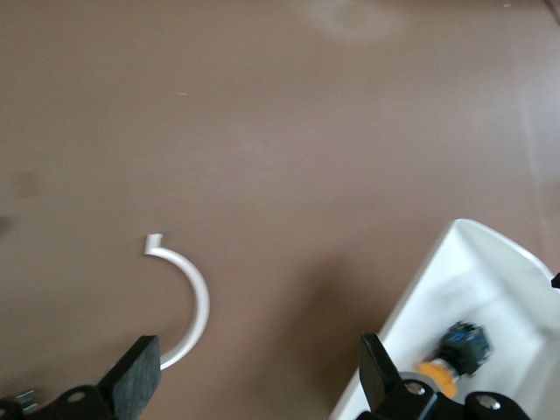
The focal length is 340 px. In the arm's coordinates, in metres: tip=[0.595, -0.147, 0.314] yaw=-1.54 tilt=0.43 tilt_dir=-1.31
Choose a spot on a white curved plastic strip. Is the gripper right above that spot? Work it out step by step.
White curved plastic strip: at (193, 334)
Where the gripper would land: (180, 264)
Gap right in the picture ≈ 0.014 m
Gap up in the picture ≈ -0.094 m
Picture right, in the arm's axes = (cos(yaw), sin(yaw)) = (cos(-1.54), sin(-1.54)) = (0.031, -1.000)
Picture up, in the arm's axes = (-sin(yaw), cos(yaw)) = (1.000, 0.031)
Move = gap right * picture right + gap up * picture up = 0.014 * (0.031, -1.000) + (-0.094) * (1.000, 0.031) = (-0.094, -0.017) m
New position = tip + move = (0.595, -0.147) + (-0.094, -0.017) = (0.501, -0.164) m
Length of the move = sqrt((-0.094)^2 + (-0.017)^2) = 0.096 m
Lined up (within 0.02 m)? 0.096 >= 0.02, so no
